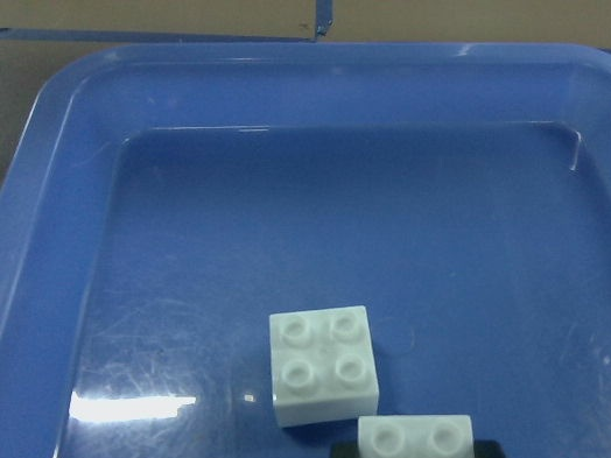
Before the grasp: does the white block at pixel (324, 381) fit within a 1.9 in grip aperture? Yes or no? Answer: yes
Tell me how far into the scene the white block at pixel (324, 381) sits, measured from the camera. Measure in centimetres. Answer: That's 16.7 cm.
